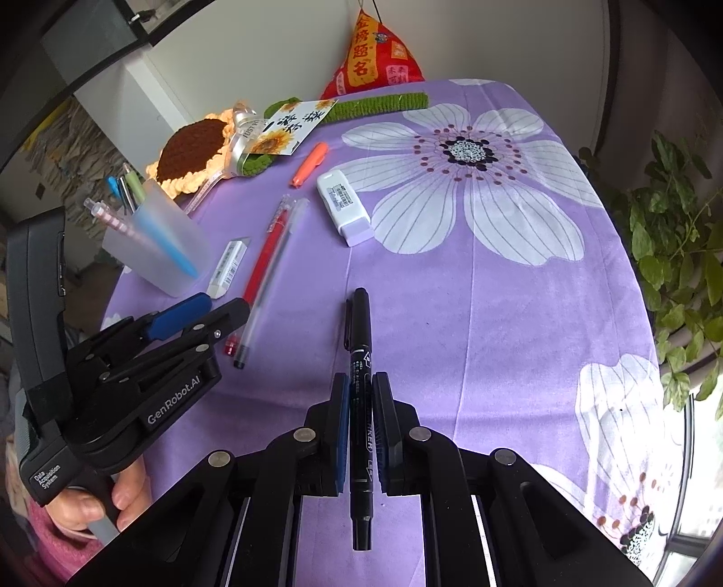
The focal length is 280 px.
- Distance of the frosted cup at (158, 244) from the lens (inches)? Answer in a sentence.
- In this image, the depth of the frosted cup at (158, 244) is roughly 7 inches.
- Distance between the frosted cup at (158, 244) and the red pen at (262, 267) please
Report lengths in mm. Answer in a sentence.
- The real-world distance between the frosted cup at (158, 244) and the red pen at (262, 267) is approximately 95 millimeters.
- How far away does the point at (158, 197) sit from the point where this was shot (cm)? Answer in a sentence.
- Relative to the camera, the point at (158, 197) sits at a depth of 17 centimeters.
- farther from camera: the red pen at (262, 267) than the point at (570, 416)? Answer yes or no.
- yes
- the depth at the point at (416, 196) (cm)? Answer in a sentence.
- From where the picture was taken, the point at (416, 196) is about 20 centimeters away.
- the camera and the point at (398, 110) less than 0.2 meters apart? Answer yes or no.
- no
